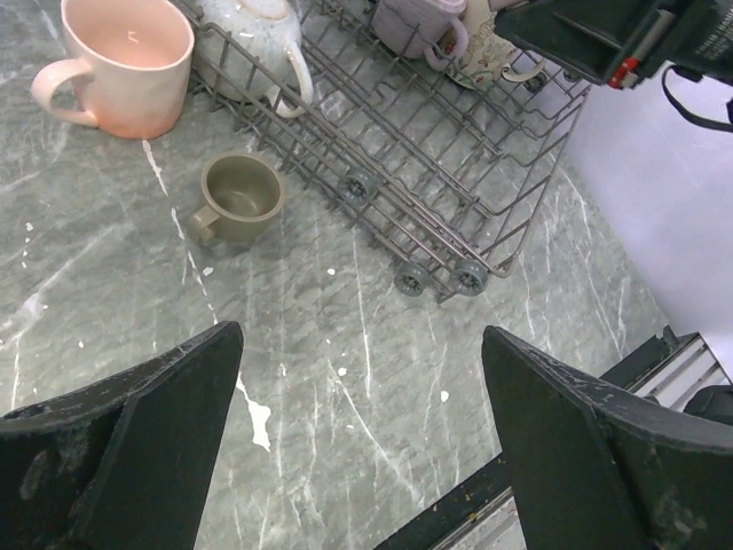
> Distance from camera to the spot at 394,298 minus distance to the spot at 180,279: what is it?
8.6 cm
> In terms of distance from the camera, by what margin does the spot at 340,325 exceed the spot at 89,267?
7.4 cm
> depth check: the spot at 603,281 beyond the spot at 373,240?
yep
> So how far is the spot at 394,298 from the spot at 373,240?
6.5 cm
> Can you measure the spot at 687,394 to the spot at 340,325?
50.8 cm
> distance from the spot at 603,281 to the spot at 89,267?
60.4 cm
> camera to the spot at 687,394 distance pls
59.8 cm
